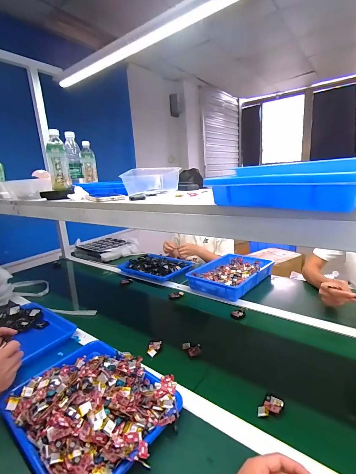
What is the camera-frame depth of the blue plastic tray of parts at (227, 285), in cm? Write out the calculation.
Opposite edges: (185, 276), (273, 263)
Actual span across the line of sight ≈ 39.9 cm
Span in the image = sqrt((273 - 185)^2 + (276 - 263)^2) = 89 px
Focal length ≈ 250 px
Distance = focal length * actual span / span in the image = 250 * 39.9 / 89 = 112.1 cm
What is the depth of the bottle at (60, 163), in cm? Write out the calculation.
Opposite edges: (51, 129), (62, 190)
Actual span across the line of sight ≈ 20.8 cm
Span in the image = sqrt((62 - 51)^2 + (190 - 129)^2) = 62 px
Distance = focal length * actual span / span in the image = 250 * 20.8 / 62 = 83.9 cm
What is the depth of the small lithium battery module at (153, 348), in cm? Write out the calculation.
Opposite edges: (152, 341), (152, 358)
Actual span across the line of sight ≈ 4.7 cm
Span in the image = 358 - 341 = 17 px
Distance = focal length * actual span / span in the image = 250 * 4.7 / 17 = 69.1 cm
